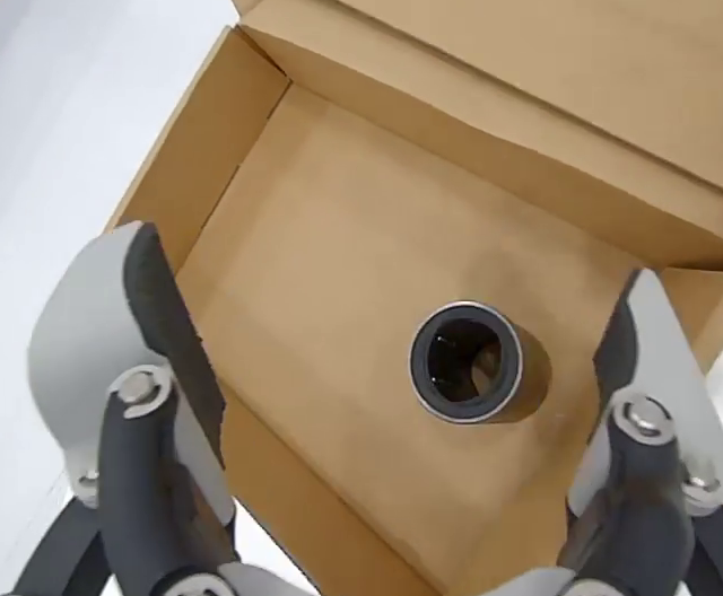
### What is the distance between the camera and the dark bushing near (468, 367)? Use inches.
10.8

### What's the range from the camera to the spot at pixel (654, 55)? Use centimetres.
21.9

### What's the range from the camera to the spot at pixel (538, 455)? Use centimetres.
27.1

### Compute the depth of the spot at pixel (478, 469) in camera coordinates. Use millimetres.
284

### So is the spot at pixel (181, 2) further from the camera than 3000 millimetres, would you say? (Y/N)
N

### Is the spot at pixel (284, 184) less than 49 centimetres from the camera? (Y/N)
Y

